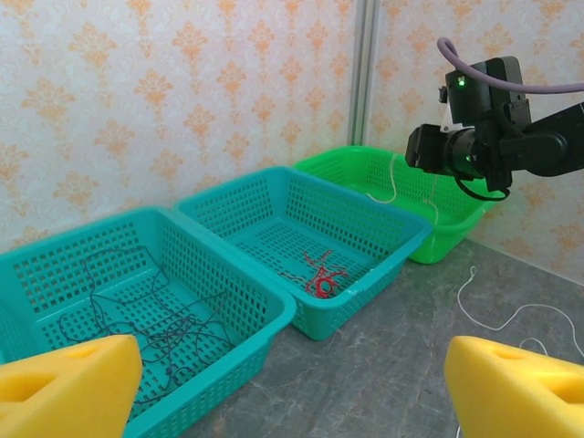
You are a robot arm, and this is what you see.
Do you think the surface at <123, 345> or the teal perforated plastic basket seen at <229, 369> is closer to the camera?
surface at <123, 345>
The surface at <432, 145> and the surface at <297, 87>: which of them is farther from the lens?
surface at <297, 87>
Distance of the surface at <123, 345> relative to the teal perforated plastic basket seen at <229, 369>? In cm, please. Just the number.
25.3
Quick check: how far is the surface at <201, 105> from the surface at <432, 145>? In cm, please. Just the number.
37.4
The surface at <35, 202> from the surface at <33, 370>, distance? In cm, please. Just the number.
51.4
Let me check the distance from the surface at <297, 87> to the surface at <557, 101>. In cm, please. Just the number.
45.9
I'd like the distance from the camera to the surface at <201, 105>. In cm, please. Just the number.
60.6
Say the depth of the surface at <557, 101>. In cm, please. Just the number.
59.2
